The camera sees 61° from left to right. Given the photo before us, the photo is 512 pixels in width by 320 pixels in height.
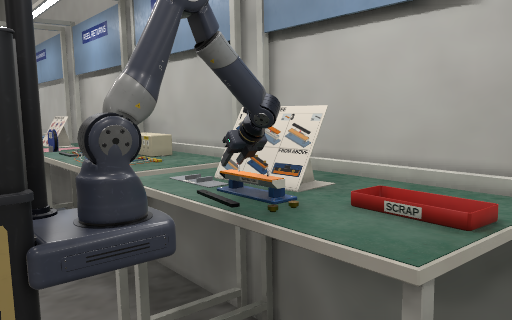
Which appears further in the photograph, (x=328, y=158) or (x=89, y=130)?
(x=328, y=158)

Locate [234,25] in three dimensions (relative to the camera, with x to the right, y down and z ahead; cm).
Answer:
(-10.6, -66.2, 214.2)

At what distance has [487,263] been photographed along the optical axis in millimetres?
1341

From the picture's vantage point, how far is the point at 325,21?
5.753 feet

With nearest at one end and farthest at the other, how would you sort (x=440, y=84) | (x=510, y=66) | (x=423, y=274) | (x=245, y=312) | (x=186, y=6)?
(x=423, y=274) < (x=186, y=6) < (x=510, y=66) < (x=440, y=84) < (x=245, y=312)

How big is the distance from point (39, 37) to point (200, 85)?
3.658 m

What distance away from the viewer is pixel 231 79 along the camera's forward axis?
1027 millimetres

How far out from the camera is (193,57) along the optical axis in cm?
255.6

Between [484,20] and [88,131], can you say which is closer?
[88,131]

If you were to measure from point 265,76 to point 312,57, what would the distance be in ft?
0.907

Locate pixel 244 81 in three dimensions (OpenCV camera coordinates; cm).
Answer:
(-2.7, -18.6, 103.4)

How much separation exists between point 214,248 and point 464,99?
65.70 inches

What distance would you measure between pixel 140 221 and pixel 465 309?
1107mm

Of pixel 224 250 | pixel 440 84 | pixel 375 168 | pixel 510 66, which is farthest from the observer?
pixel 224 250

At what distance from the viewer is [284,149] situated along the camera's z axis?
4.781ft

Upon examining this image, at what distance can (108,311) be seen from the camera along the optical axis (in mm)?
2425

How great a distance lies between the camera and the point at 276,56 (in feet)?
6.556

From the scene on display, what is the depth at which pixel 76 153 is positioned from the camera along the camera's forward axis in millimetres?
2525

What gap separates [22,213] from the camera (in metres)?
0.753

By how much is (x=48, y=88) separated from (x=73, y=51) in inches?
47.72

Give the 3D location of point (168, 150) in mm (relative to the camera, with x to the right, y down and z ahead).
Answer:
(-495, -54, 2463)

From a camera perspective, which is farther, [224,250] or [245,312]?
[224,250]

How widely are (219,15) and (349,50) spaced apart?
33.84 inches
